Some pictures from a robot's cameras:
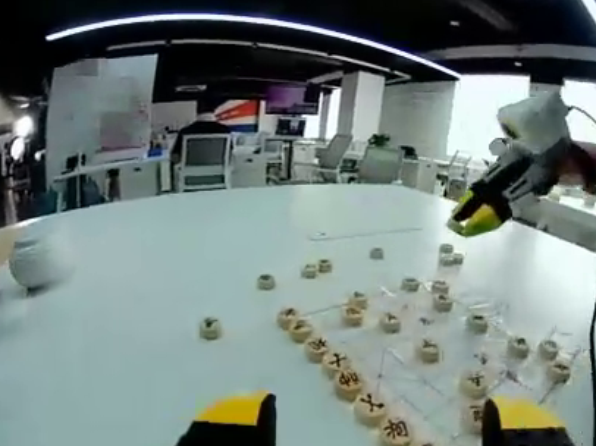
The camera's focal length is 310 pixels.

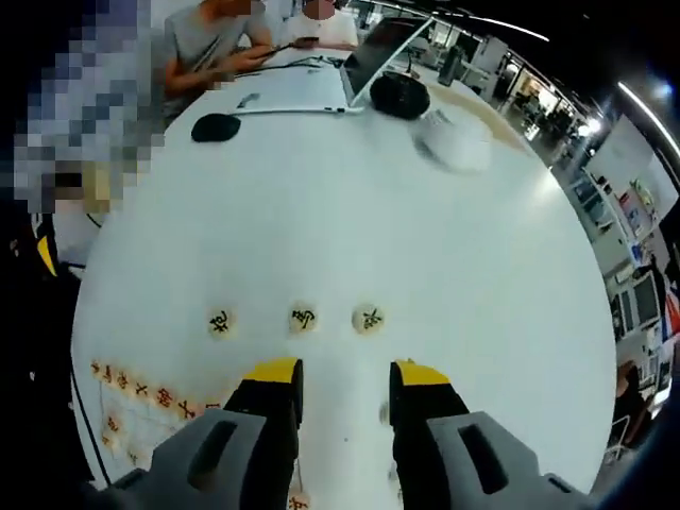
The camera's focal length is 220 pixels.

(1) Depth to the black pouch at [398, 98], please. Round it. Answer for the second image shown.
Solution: approximately 0.37 meters
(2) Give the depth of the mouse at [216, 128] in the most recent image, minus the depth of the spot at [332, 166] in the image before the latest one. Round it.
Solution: -2.62 meters
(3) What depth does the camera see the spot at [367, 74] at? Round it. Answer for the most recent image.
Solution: approximately 0.33 meters
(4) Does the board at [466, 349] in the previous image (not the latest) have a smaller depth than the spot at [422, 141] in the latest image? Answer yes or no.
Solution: yes
